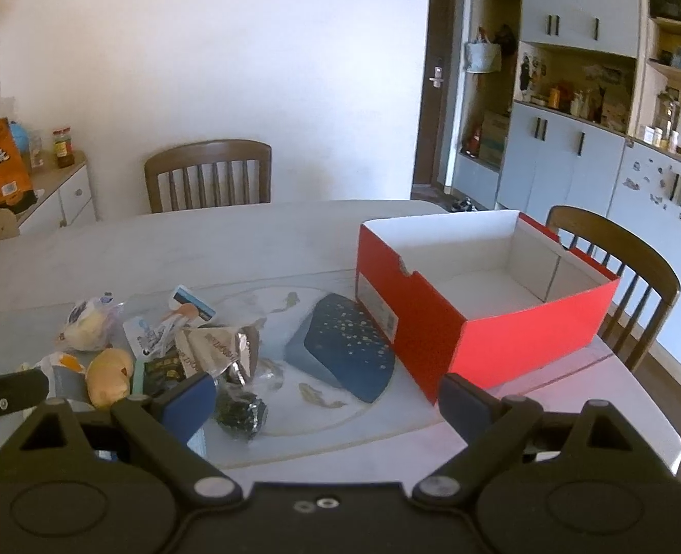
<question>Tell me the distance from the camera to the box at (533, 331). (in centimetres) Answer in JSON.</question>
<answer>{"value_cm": 34.9}</answer>
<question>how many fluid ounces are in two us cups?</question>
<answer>two us cups is 16 fluid ounces.</answer>
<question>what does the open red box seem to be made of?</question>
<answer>it looks like it's made of cardboard.</answer>
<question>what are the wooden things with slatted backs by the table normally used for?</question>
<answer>sitting on</answer>
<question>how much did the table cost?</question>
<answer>i can't tell the price of the table from a photo.</answer>
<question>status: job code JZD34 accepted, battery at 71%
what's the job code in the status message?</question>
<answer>the job code is JZD34.</answer>
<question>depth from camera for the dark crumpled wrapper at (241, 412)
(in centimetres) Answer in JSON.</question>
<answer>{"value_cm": 29.4}</answer>
